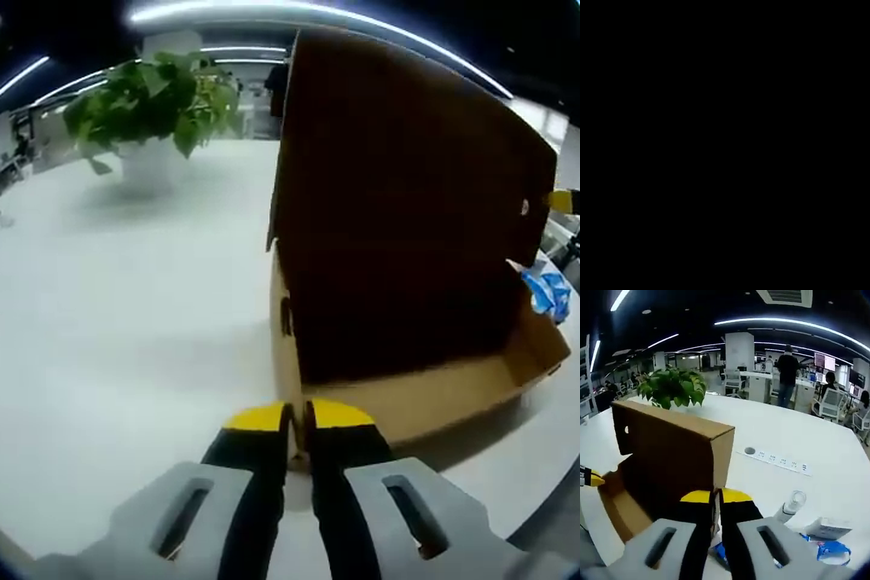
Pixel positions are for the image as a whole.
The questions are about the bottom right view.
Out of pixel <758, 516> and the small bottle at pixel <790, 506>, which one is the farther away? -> small bottle at pixel <790, 506>
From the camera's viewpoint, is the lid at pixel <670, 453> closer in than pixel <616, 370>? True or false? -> True.
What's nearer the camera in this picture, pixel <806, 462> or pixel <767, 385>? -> pixel <806, 462>
